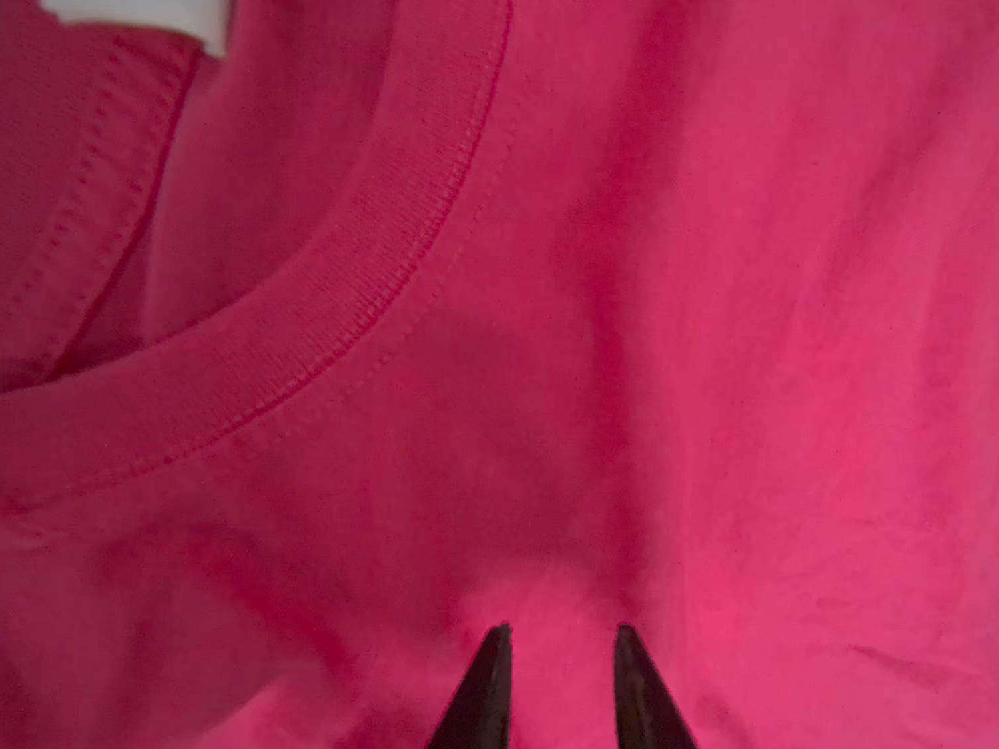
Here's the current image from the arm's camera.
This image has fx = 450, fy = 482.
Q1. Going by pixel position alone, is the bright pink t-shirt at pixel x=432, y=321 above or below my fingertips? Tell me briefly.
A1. The bright pink t-shirt at pixel x=432, y=321 appears above the fingertips in the picture.

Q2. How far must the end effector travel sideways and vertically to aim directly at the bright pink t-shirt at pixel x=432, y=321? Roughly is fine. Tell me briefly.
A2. Roughly 3 cm left and 6 cm up.

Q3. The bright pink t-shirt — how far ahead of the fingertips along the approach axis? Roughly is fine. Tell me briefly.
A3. Approx. 3 cm.

